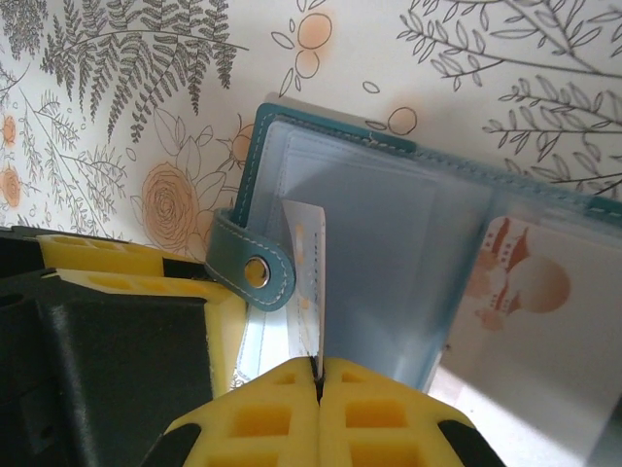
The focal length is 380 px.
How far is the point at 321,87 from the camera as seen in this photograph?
0.401ft

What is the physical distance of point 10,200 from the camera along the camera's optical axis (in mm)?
271

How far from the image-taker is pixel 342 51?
11.7 cm

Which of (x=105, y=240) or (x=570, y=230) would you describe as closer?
(x=570, y=230)

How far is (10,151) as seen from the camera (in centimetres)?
26.1

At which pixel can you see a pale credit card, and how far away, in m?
(309, 282), 0.108 m

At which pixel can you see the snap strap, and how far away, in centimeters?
(255, 272), 11.5 centimeters

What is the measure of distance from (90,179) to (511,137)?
205 millimetres

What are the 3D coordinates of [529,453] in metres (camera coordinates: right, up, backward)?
(0.057, -0.059, -0.100)

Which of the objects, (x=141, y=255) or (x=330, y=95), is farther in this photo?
(x=141, y=255)

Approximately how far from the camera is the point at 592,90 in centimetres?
8.5

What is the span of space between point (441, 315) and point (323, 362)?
0.139 feet

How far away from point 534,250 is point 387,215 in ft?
0.130

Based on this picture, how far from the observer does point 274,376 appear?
3.14 inches

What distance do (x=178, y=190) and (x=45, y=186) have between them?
5.17 inches

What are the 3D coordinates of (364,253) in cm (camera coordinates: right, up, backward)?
(1.6, -0.6, -11.8)

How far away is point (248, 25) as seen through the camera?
136 mm

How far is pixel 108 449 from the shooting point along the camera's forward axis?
0.090m
